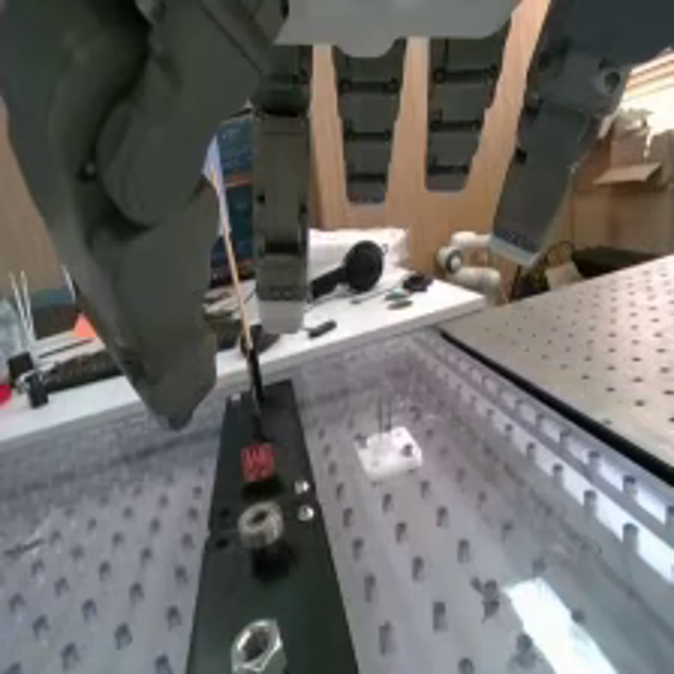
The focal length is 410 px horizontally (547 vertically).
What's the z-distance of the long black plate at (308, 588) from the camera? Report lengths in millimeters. It's about 194 millimeters away.
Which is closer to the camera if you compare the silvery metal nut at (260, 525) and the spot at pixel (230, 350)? It's the silvery metal nut at (260, 525).
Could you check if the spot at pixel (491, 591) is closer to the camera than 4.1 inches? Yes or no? no
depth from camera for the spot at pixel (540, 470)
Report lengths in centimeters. That's 24.3 centimeters.
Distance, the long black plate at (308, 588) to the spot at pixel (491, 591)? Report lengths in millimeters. Approximately 83 millimeters.
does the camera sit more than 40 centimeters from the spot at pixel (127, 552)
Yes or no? no
